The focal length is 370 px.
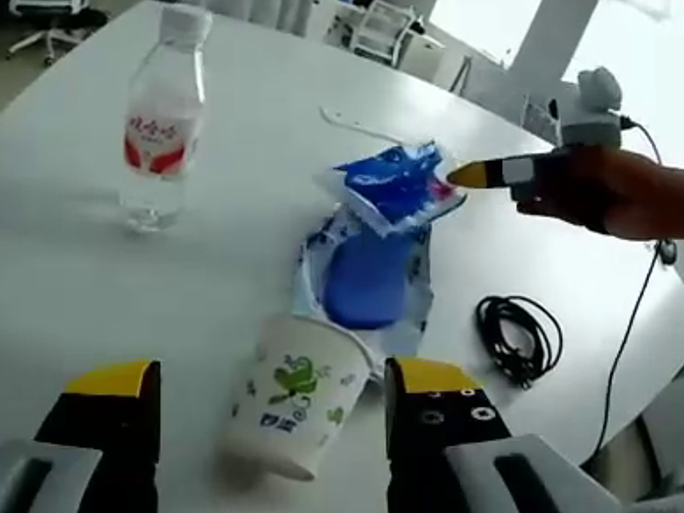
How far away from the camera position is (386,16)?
2.902 m

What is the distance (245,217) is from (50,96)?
30.5cm

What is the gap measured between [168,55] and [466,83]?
1.643m

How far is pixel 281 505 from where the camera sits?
18.0cm

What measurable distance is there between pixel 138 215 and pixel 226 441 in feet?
0.605

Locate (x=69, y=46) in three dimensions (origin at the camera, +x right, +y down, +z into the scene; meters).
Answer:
(-1.828, -1.399, 1.731)

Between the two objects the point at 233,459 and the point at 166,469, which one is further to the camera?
the point at 233,459

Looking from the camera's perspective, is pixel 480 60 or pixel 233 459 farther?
pixel 480 60

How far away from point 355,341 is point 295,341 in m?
0.034

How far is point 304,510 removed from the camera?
183mm

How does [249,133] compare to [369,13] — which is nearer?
[249,133]

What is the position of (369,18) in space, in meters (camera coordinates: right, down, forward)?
(0.333, -2.123, 2.890)

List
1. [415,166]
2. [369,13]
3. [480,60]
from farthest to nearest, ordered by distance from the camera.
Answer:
[480,60]
[369,13]
[415,166]

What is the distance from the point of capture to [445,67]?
358.4 centimetres

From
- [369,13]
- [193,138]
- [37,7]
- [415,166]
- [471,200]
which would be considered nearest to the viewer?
[193,138]

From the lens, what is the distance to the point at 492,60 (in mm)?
3075

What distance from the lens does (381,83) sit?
894 millimetres

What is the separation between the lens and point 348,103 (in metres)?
0.675

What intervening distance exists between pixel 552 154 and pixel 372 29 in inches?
131.51

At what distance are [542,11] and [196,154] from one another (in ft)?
11.729

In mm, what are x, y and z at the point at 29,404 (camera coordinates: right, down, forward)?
(-167, 94, 143)

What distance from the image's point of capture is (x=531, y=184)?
298mm

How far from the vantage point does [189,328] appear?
0.233m
